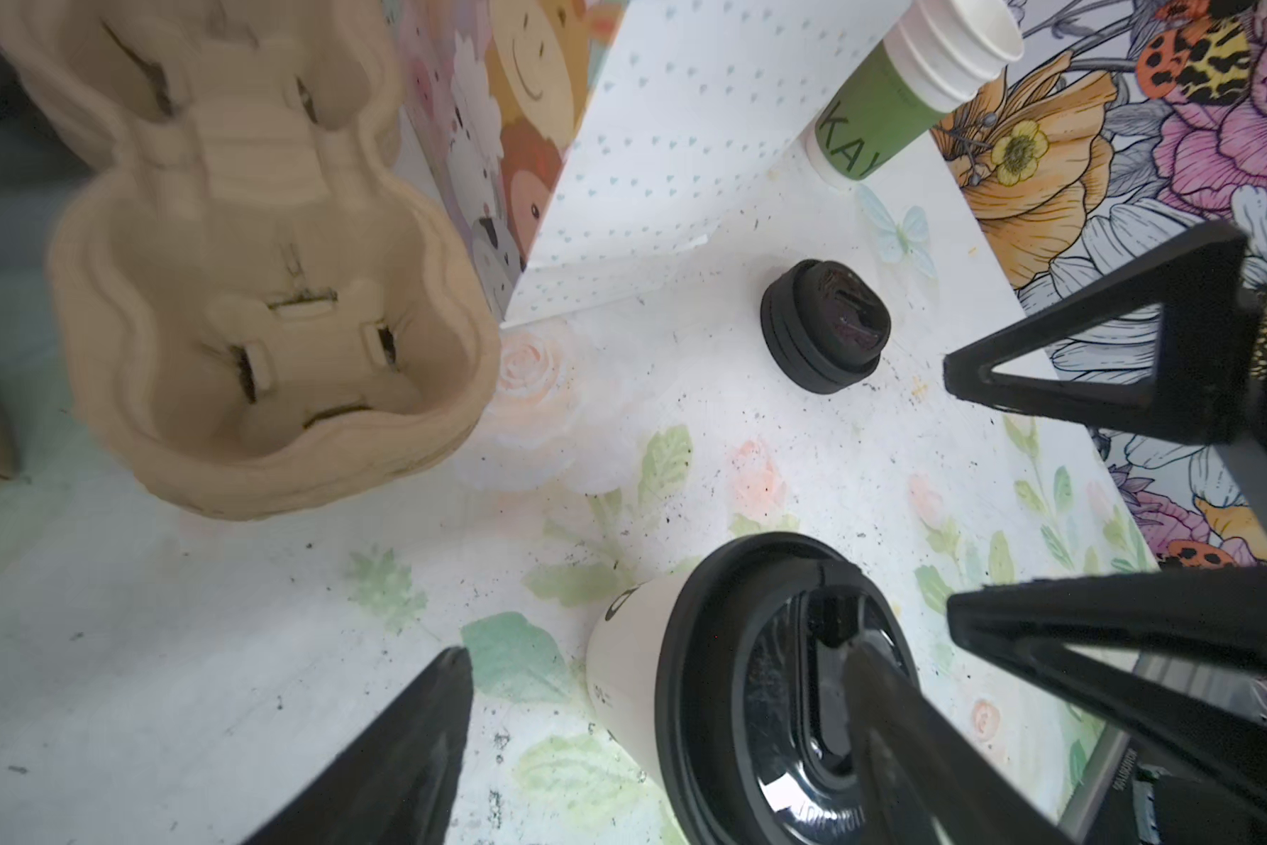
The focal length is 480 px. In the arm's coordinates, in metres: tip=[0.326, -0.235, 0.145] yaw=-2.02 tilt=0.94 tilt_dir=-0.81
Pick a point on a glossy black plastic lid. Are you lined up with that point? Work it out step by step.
Glossy black plastic lid: pixel (733, 694)
Spot straight below the gripper: (517, 644)
Gap right in the picture ≈ 0.029 m
Gap up in the picture ≈ -0.006 m
Picture right, in the arm's axes = (cos(yaw), sin(yaw)) = (cos(-2.02), sin(-2.02)) = (-0.434, -0.901)
Picture up, in the arm's axes = (-sin(yaw), cos(yaw)) = (0.901, -0.434)
Move = gap right * picture right + gap up * picture up = 0.029 * (-0.434, -0.901) + (-0.006) * (0.901, -0.434) = (-0.018, -0.024) m
New position = tip + move = (0.326, -0.235) + (-0.018, -0.024) = (0.308, -0.259) m
Length of the move = sqrt((-0.018)^2 + (-0.024)^2) = 0.030 m
Lined up (within 0.02 m)? 0.030 >= 0.02, so no
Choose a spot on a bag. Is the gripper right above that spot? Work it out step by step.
Bag: pixel (661, 141)
Spot straight below the gripper: (517, 644)
Gap right in the picture ≈ 0.009 m
Gap up in the picture ≈ 0.156 m
Picture right, in the arm's axes = (cos(yaw), sin(yaw)) = (cos(-2.02), sin(-2.02)) = (-0.434, -0.901)
Picture up, in the arm's axes = (-sin(yaw), cos(yaw)) = (0.901, -0.434)
Move = gap right * picture right + gap up * picture up = 0.009 * (-0.434, -0.901) + 0.156 * (0.901, -0.434) = (0.137, -0.076) m
New position = tip + move = (0.326, -0.235) + (0.137, -0.076) = (0.463, -0.311) m
Length of the move = sqrt(0.137^2 + (-0.076)^2) = 0.157 m
Lined up (within 0.02 m)? 0.157 >= 0.02, so no
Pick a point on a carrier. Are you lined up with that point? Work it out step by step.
Carrier: pixel (269, 347)
Spot straight below the gripper: (517, 644)
Gap right in the picture ≈ -0.106 m
Gap up in the picture ≈ 0.095 m
Picture right, in the arm's axes = (cos(yaw), sin(yaw)) = (cos(-2.02), sin(-2.02)) = (-0.434, -0.901)
Picture up, in the arm's axes = (-sin(yaw), cos(yaw)) = (0.901, -0.434)
Move = gap right * picture right + gap up * picture up = -0.106 * (-0.434, -0.901) + 0.095 * (0.901, -0.434) = (0.132, 0.054) m
New position = tip + move = (0.326, -0.235) + (0.132, 0.054) = (0.458, -0.181) m
Length of the move = sqrt(0.132^2 + 0.054^2) = 0.143 m
Lined up (within 0.02 m)? 0.143 >= 0.02, so no
